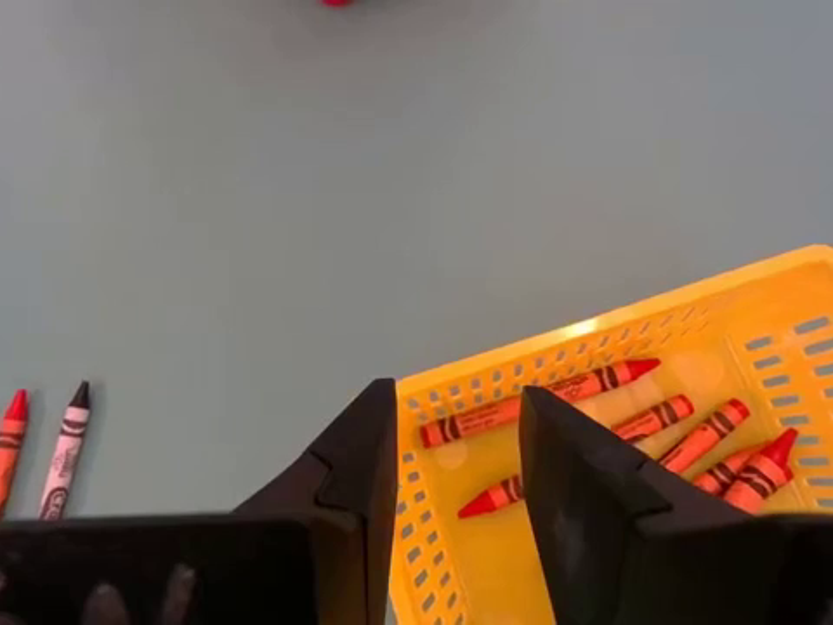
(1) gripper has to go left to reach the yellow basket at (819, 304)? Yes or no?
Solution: No
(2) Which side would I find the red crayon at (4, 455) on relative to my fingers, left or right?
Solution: left
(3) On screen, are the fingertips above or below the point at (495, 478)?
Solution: Above
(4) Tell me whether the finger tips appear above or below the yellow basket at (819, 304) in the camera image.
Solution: Below
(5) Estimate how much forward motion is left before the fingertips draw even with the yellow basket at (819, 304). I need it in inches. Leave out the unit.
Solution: 2.5
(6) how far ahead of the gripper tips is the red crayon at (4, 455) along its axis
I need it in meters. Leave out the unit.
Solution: 0.092
